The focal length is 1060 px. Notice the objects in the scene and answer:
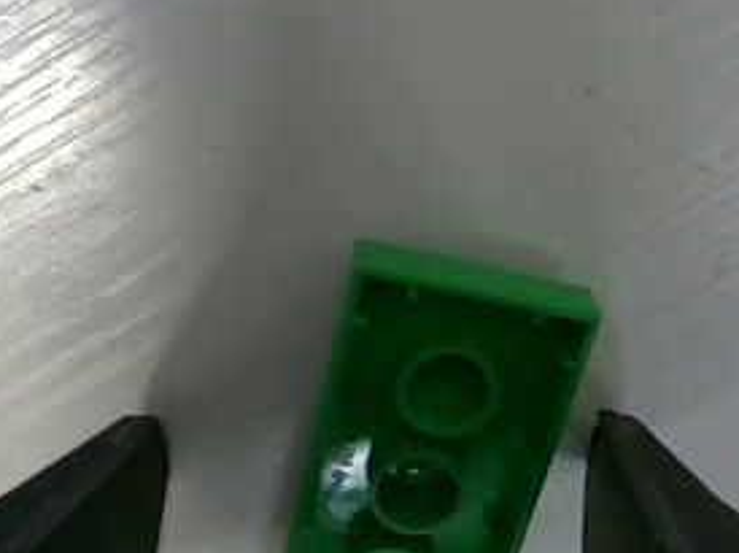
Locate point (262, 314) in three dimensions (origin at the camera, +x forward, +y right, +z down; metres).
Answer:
(0.144, -0.014, 0.005)

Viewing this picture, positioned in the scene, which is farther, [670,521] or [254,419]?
[254,419]

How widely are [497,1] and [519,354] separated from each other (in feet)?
0.145

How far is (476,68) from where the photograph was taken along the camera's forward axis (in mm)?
131

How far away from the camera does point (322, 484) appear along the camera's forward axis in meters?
0.145

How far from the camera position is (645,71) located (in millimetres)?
131

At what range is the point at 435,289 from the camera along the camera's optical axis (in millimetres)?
131

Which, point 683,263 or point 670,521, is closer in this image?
point 670,521

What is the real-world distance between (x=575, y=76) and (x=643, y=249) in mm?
25

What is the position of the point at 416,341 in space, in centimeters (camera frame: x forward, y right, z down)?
(13.7, 0.6, 0.8)

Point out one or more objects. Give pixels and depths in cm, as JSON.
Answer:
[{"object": "dark green brick", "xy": [435, 470], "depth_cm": 14.4}]

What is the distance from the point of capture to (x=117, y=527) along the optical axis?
0.122m

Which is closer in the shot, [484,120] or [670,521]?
[670,521]

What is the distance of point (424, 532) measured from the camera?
0.144 m

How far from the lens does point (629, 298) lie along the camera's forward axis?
5.62 inches

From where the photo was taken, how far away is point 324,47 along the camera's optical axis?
13.1 centimetres

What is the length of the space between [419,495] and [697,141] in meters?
0.059

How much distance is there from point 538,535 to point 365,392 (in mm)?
39
